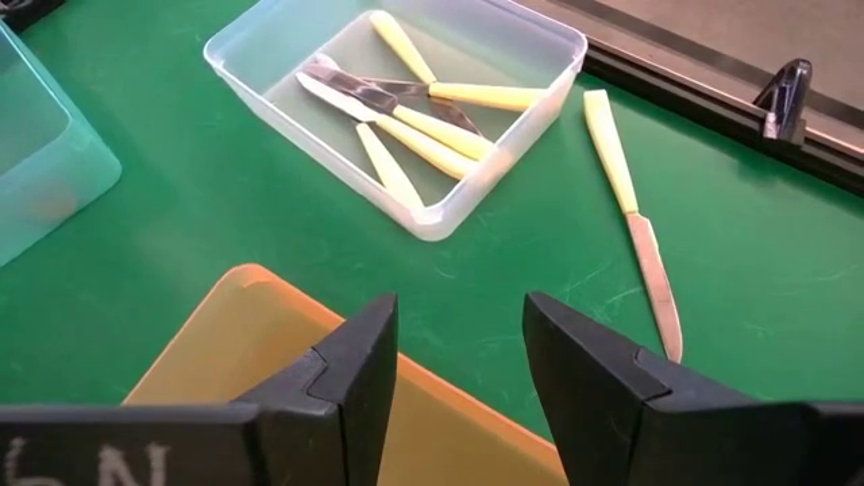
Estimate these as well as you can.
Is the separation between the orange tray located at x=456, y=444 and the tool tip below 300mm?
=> yep
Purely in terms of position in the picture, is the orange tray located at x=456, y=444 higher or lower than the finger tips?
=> lower
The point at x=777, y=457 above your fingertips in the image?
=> nope
